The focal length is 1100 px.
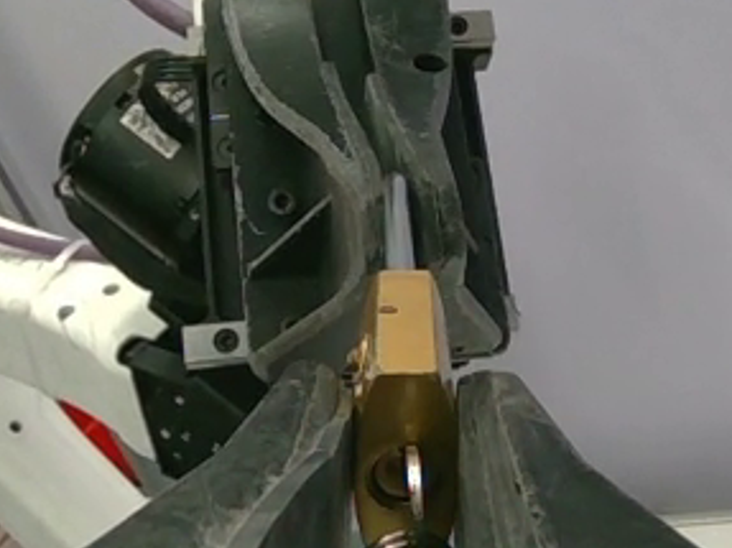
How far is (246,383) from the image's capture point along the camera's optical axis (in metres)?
0.37

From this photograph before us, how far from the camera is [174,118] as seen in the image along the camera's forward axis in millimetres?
346

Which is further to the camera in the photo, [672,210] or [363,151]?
[672,210]

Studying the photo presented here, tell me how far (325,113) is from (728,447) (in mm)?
594

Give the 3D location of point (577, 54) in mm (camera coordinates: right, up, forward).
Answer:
(125, 129, 636)

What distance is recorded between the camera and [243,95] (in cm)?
26.7

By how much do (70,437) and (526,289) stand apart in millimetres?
319

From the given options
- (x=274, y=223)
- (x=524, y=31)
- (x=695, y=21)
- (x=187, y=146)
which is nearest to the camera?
(x=274, y=223)

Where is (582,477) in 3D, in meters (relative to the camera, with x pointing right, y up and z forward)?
(0.020, -0.018, 0.098)

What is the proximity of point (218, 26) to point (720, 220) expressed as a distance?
0.46m

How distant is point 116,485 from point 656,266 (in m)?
0.35

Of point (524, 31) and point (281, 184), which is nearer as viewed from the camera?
point (281, 184)

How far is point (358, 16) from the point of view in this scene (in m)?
0.27

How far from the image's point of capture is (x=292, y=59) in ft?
0.82

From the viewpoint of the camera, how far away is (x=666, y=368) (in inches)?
28.64

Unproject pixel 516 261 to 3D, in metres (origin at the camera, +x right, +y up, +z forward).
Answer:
(0.100, 0.009, 0.726)

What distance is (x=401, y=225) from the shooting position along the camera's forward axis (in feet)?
0.60

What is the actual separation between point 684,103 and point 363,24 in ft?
1.34

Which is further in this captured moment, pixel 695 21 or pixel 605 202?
pixel 605 202

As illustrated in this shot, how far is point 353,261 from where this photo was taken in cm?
19.0

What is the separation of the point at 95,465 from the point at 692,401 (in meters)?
0.40

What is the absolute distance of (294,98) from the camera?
238mm

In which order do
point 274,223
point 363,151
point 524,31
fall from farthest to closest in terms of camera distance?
point 524,31 > point 274,223 > point 363,151
